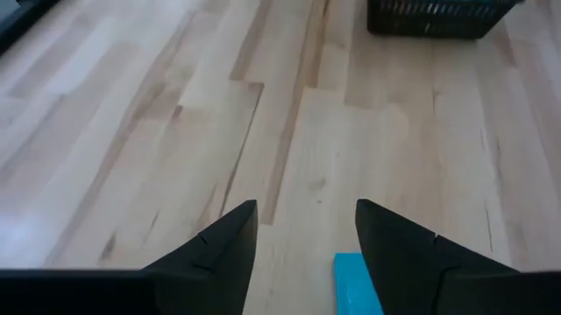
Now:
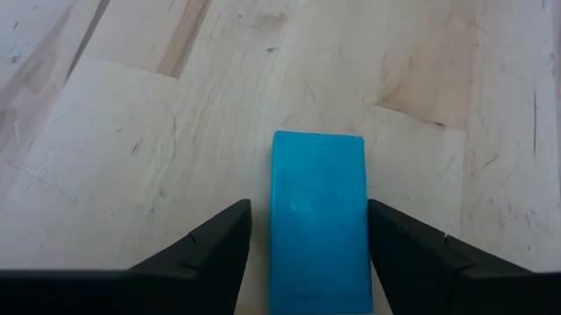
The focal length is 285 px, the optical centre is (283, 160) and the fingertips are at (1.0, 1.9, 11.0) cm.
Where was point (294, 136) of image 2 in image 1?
[347, 257]
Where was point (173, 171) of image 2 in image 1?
[275, 279]
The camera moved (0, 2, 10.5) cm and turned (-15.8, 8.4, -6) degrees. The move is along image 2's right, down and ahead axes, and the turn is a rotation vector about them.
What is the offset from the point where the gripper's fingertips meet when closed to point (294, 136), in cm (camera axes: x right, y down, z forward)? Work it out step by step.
Match in image 1: (347, 257)
Lens distortion: small
Without the rotation = (347, 257) rotated by (15.8, -8.4, 6) degrees = (296, 177)
Parallax in y = 177 - 136 = 41 px
Pixels from centre = 177 - 160 = 17 px
Depth = (focal length * move down - pixels from centre * move ahead) / parallax = (285 * 2 - 17 * 10.5) / 41 = (570 - 178.5) / 41 = 391.5 / 41 = 9.5 cm
Right of the camera = (x - centre x) * depth / focal length = (294 - 283) * 9.5 / 285 = 0.4 cm
Down from the camera = (y - centre y) * depth / focal length = (136 - 160) * 9.5 / 285 = -0.8 cm
Offset = (right, down, depth) - fingertips = (0.4, -0.8, 9.5) - (1.0, 1.9, 11.0) = (-0.6, -2.7, -1.5) cm
If I closed now, would that point be between the fingertips? no
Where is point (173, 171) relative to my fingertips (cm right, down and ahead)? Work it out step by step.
Match in image 1: (275, 279)
Lens distortion: small
Without the rotation = (275, 279) rotated by (15.8, -8.4, 6) degrees = (227, 192)
Parallax in x = 227 - 173 = 54 px
Pixels from centre = 227 - 283 = -56 px
Depth = (focal length * move right - pixels from centre * move ahead) / parallax = (285 * 0 - (-56) * 10.5) / 54 = (0 - (-588)) / 54 = 588 / 54 = 10.9 cm
Right of the camera = (x - centre x) * depth / focal length = (173 - 283) * 10.9 / 285 = -4.2 cm
Down from the camera = (y - centre y) * depth / focal length = (171 - 160) * 10.9 / 285 = 0.4 cm
Offset = (right, down, depth) - fingertips = (-4.2, 0.4, 10.9) - (1.0, 1.9, 11.0) = (-5.2, -1.5, -0.1) cm
If I closed now, would that point be between the fingertips? no
